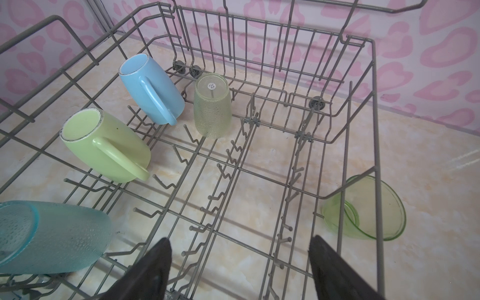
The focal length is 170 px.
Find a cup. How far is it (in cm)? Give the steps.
Position in the image: (55, 238)
Edges: (56, 203), (56, 273)
Apparent span = 273 - 203 = 70 px
Real span ~ 8.0 cm
Distance from the camera = focal length * real span / apparent span = 170 * 8.0 / 70 = 19.4 cm
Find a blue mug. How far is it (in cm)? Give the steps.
Position in the image: (154, 92)
Edges: (136, 103), (169, 78)
Apparent span = sqrt((169 - 136)**2 + (103 - 78)**2) = 41 px
Real span ~ 7.4 cm
Distance from the camera = focal length * real span / apparent span = 170 * 7.4 / 41 = 30.7 cm
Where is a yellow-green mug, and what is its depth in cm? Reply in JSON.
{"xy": [95, 135], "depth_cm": 22.4}
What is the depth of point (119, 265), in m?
0.243
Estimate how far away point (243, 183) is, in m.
0.339
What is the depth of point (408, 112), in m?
0.442
